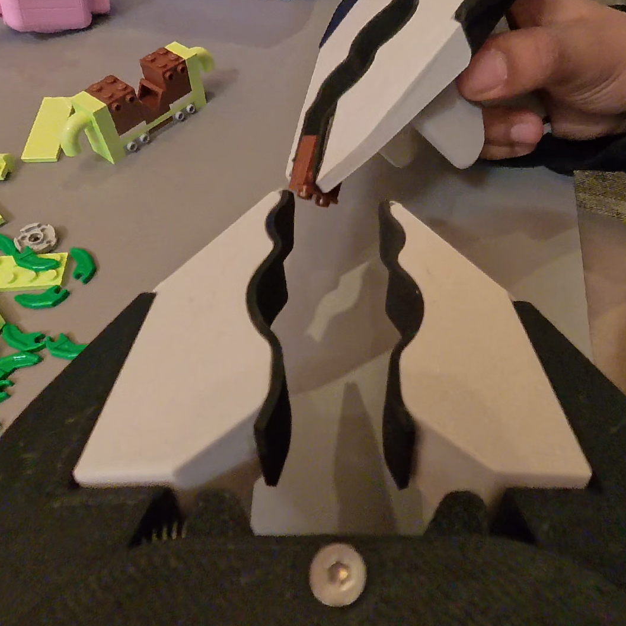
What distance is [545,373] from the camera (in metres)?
0.078

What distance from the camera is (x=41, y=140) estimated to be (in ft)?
0.795

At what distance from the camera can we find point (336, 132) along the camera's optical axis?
0.140 meters

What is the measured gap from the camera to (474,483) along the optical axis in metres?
0.067

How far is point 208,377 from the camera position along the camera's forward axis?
8.1cm

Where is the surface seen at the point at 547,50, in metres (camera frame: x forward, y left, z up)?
(0.158, -0.087, 0.097)

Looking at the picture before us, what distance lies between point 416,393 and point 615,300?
0.222m

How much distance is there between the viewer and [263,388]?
0.078 meters

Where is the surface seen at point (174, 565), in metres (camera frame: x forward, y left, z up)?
(0.056, 0.014, -0.026)

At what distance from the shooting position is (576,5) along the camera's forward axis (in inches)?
6.79

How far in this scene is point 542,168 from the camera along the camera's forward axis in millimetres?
257

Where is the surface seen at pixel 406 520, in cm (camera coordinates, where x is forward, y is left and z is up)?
(16.7, -3.3, -6.6)

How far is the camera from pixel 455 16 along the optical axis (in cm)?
13.1
